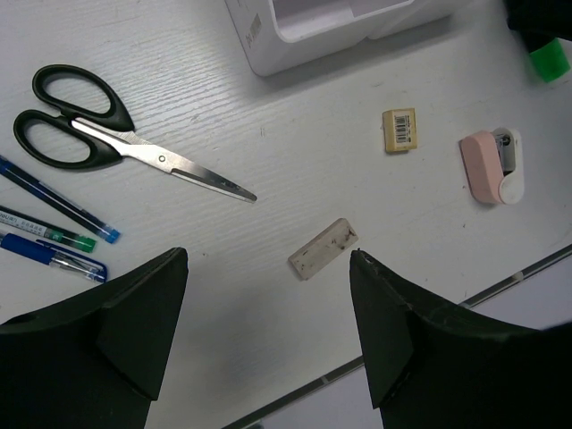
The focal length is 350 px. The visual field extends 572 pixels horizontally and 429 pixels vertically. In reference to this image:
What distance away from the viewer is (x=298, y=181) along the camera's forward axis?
27.0 centimetres

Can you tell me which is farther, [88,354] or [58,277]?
[58,277]

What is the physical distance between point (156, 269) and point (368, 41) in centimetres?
24.8

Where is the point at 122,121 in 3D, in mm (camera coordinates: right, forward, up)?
(-103, 229, 63)

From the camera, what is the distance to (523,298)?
1.116ft

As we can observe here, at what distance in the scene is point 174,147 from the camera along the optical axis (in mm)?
244

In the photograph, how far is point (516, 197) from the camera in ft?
0.968

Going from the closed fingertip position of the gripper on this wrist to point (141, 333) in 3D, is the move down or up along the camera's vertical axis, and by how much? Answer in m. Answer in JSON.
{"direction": "down", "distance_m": 0.017}

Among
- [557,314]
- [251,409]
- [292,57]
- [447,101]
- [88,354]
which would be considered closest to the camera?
[88,354]

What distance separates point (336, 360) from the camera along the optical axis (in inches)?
11.58

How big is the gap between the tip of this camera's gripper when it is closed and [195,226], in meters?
0.118

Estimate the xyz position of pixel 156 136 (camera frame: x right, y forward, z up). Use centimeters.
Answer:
(-8.4, 24.0, 5.6)

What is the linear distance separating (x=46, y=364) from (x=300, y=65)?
0.824ft

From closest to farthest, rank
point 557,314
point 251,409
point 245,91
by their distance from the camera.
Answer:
point 245,91, point 251,409, point 557,314

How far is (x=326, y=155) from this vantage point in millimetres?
274

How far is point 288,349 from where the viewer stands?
281 mm

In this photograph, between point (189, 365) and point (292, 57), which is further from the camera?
point (189, 365)

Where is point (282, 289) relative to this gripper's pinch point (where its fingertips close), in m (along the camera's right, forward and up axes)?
(0.008, 0.126, -0.039)

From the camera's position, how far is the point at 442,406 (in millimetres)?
67

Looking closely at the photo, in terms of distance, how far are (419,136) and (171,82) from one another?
0.661ft

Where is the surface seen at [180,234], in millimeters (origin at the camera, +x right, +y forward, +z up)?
(-70, 251, -12)

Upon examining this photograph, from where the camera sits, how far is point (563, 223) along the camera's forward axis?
348mm

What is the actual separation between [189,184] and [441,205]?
0.703ft

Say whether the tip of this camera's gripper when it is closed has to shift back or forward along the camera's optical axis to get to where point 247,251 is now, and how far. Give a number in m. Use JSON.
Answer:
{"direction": "forward", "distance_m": 0.115}

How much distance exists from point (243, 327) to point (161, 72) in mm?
193

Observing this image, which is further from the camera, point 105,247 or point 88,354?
point 105,247
